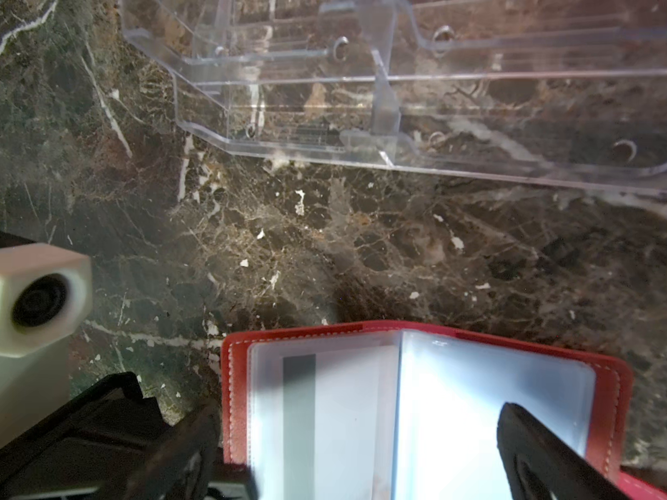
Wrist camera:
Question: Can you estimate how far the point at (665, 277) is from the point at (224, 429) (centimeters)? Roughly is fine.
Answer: The straight-line distance between the point at (224, 429) and the point at (665, 277) is 17 centimeters.

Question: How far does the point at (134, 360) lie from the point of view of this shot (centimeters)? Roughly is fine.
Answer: Along the camera's viewing axis, the point at (134, 360) is 23 centimeters out.

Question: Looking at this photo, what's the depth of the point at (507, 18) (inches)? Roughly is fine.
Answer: In camera coordinates, the point at (507, 18) has a depth of 4 inches.

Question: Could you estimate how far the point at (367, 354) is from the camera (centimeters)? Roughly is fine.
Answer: The z-distance from the camera to the point at (367, 354) is 12 centimeters.

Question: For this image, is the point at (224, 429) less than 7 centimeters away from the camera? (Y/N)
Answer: N

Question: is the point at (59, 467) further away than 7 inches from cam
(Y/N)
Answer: N

